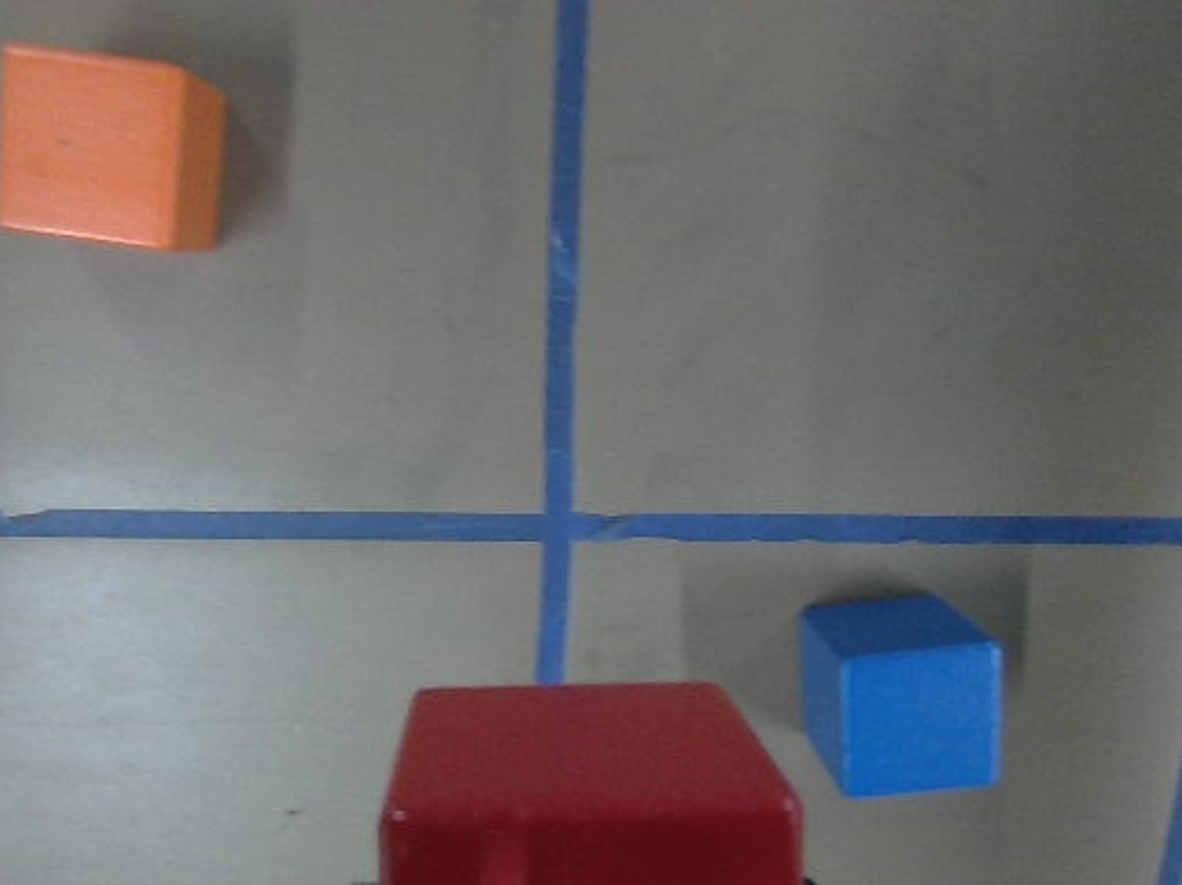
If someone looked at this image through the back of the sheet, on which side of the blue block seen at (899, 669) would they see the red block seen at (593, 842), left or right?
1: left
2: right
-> 2
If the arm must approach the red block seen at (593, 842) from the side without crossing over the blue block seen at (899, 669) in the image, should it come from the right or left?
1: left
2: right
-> 1
